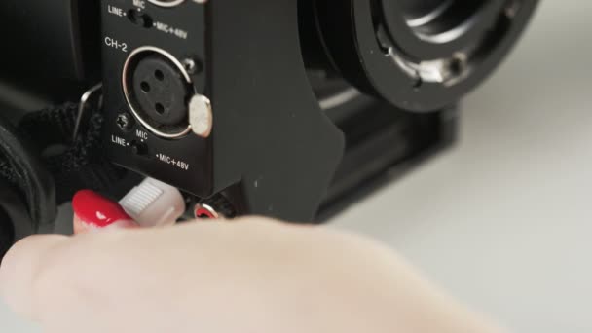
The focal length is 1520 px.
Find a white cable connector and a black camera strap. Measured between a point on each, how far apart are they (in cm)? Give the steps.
White cable connector: pixel (154, 203), depth ~ 43.2 cm
Black camera strap: pixel (71, 150), depth ~ 43.9 cm
Offset across the image ~ 2.9 cm
Depth offset = 43.9 - 43.2 = 0.7 cm
Straight-line distance = sqrt(offset across the image**2 + depth offset**2) = sqrt(2.9**2 + 0.7**2) = 3.0 cm
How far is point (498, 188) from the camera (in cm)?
54.1
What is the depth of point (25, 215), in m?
0.422
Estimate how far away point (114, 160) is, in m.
0.433
